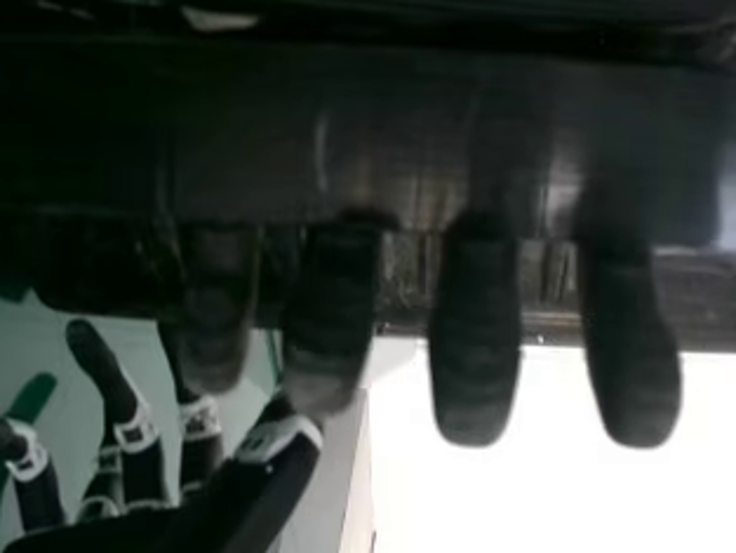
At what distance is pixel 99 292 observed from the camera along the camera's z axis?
0.798 ft

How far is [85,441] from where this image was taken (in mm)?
308

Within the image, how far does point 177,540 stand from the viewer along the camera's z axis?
19.6 cm

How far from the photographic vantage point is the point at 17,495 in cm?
24.5

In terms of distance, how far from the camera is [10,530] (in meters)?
0.261

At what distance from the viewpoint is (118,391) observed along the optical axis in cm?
25.7

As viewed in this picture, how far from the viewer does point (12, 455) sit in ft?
0.783

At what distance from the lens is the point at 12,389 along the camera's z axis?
25.7 cm

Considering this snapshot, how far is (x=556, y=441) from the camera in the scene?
82.3 cm
